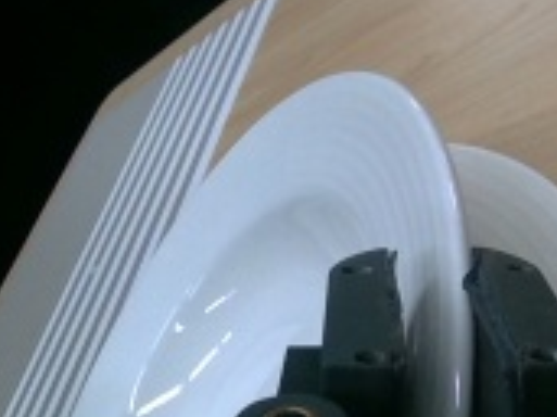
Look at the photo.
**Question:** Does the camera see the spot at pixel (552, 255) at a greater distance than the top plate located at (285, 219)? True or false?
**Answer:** False.

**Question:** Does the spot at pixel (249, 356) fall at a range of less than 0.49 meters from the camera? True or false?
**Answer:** True.

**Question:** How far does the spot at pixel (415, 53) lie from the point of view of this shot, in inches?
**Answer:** Roughly 13.2 inches from the viewpoint.

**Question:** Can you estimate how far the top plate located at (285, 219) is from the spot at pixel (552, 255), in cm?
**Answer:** Looks like 8.0 centimeters.

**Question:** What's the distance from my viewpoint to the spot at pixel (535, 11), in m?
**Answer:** The depth is 0.279 meters.

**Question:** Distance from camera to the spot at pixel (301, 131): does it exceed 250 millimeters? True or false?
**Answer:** False.

